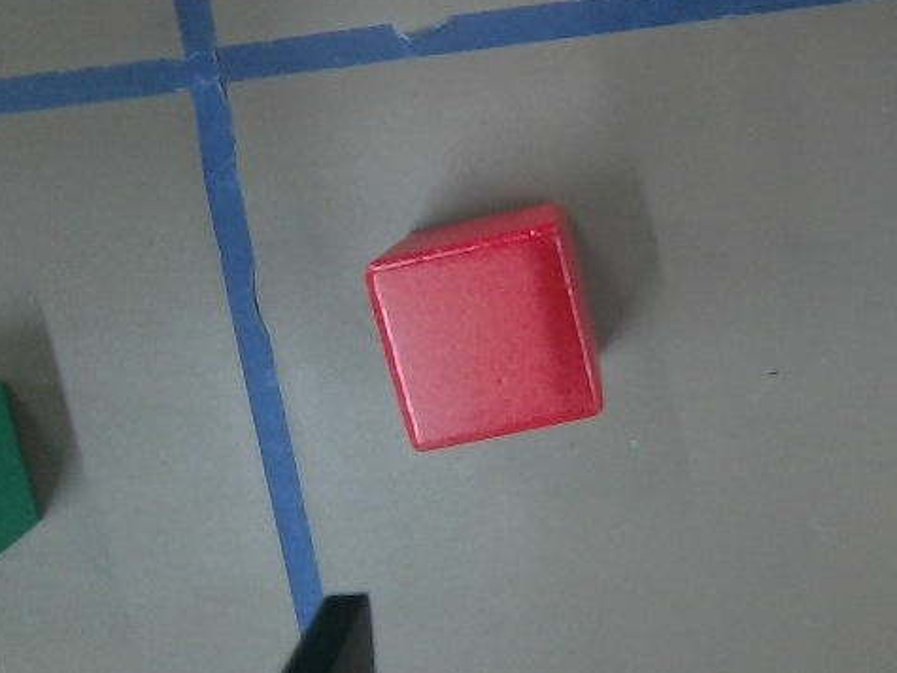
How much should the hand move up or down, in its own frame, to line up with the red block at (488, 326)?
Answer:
Up by 1.7 in
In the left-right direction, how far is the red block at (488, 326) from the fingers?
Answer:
Left by 1.2 in
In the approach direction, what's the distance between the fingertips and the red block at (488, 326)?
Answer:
2.0 in
